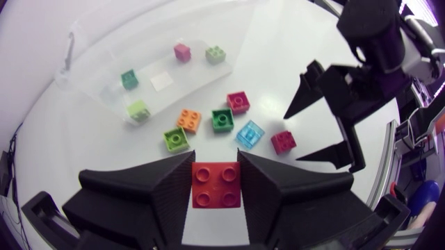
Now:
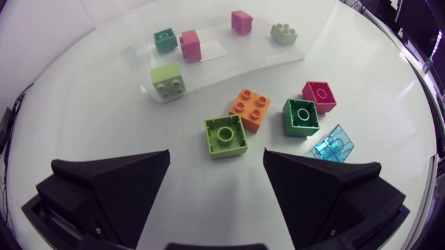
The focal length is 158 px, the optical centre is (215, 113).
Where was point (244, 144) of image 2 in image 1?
[186, 142]
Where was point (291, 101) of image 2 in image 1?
[214, 112]
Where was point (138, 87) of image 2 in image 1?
[118, 118]
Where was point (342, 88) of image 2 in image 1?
[264, 88]
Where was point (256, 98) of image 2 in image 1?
[191, 114]
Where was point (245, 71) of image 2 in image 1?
[186, 93]
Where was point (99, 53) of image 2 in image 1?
[81, 91]
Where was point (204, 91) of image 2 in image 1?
[161, 112]
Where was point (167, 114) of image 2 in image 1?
[143, 132]
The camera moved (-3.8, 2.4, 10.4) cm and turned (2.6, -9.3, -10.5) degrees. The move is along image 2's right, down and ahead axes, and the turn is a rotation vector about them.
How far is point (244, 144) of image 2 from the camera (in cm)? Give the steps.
Same point in image 1: (186, 142)
Lens distortion: small
Without the rotation = (186, 142) rotated by (-2.6, 9.3, 10.5) degrees = (206, 145)
Shift in x = 206 - 244 = -38 px
Pixels from centre = 206 - 215 = -9 px
Depth = (focal length · move right - pixels from centre · move ahead) / shift = (158 · (-3.8) - (-9) · 10.4) / (-38) = (-600.4 - (-93.6)) / (-38) = -506.8 / (-38) = 13.3 cm
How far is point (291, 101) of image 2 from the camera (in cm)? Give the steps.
Same point in image 1: (214, 112)
Lens distortion: too large to triangulate
Depth ≈ 14.4 cm
